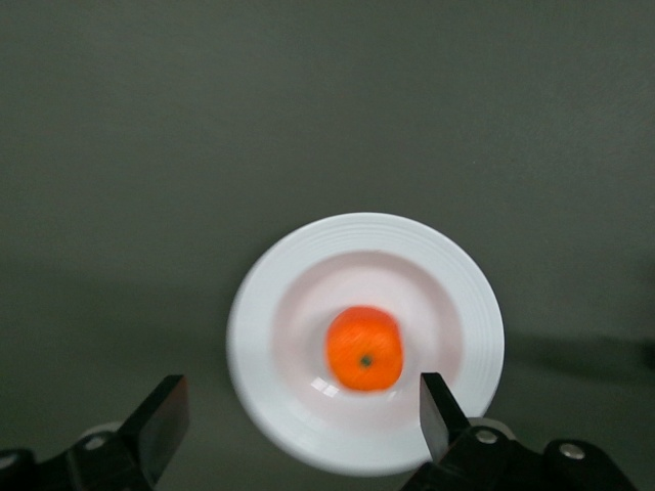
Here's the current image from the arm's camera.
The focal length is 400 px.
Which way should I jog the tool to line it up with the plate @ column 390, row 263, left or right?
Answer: right
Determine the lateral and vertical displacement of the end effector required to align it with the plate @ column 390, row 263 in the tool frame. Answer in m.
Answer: 0.059m right, then 0.037m up
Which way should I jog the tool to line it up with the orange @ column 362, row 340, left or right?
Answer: right
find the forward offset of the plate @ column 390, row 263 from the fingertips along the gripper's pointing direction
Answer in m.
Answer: ~0.163m
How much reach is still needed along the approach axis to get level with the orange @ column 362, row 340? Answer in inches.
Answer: ~5.0in
